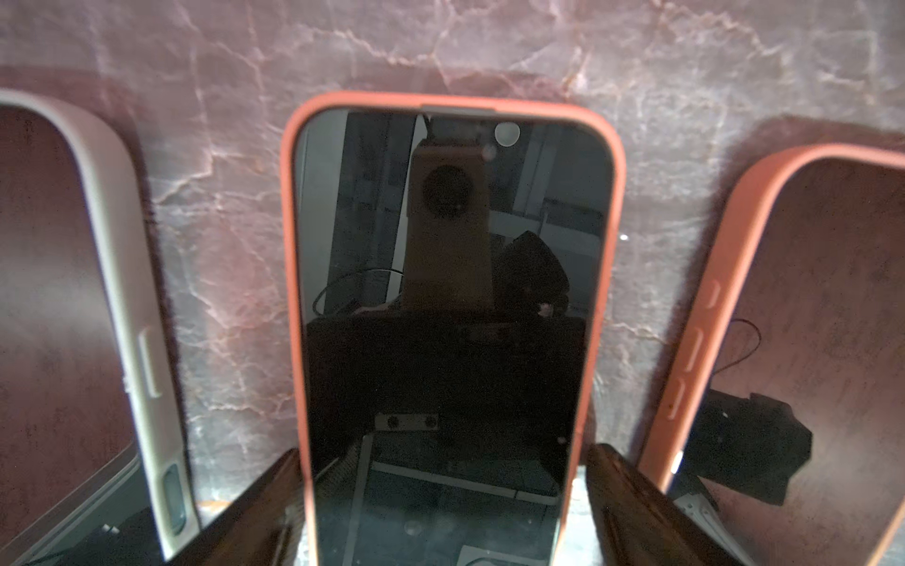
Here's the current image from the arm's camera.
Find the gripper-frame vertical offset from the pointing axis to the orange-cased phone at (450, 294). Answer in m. Up: 0.049 meters
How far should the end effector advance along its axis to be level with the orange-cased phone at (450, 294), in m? 0.007 meters
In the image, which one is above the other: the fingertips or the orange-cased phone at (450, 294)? The orange-cased phone at (450, 294)
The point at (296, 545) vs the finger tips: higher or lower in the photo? Lower
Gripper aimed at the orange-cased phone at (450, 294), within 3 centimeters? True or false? False
